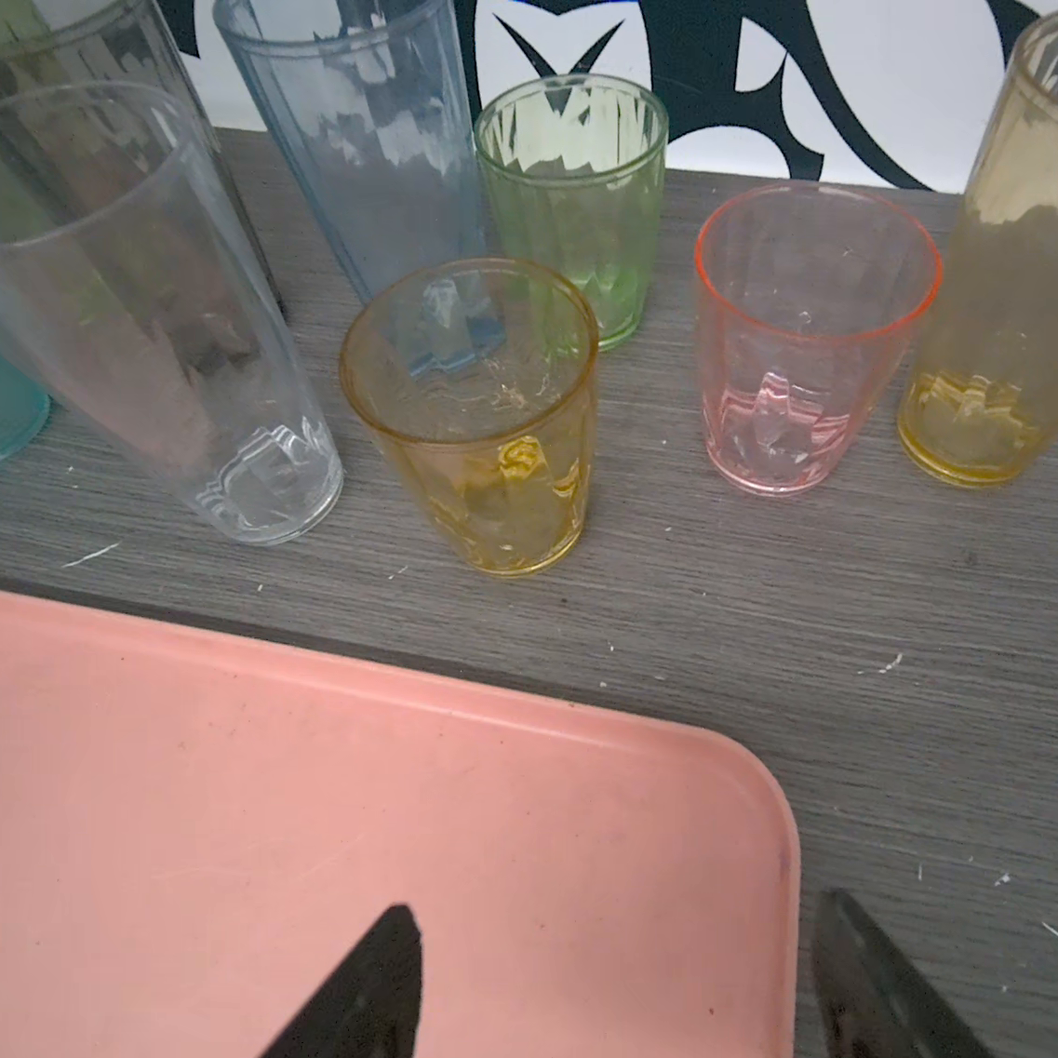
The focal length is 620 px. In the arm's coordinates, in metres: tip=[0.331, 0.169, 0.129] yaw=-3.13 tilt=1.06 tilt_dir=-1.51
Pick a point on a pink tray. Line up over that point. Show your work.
Pink tray: pixel (101, 820)
Spot straight below the gripper: (644, 963)
Offset right in the image ≈ -0.190 m
Offset up in the image ≈ 0.041 m
Image right, in the arm's axes = (cos(yaw), sin(yaw)) = (cos(-3.13), sin(-3.13)) = (-1.000, -0.012)
Image up, in the arm's axes = (-sin(yaw), cos(yaw)) = (0.012, -1.000)
Move = offset right * image right + offset up * image up = -0.190 * (-1.000, -0.012) + 0.041 * (0.012, -1.000) = (0.190, -0.039) m
New position = tip + move = (0.331, 0.169) + (0.190, -0.039) = (0.521, 0.130) m
Length of the move = sqrt(0.190^2 + (-0.039)^2) = 0.194 m
Lined up to begin with (within 0.02 m)? 0.194 >= 0.02, so no
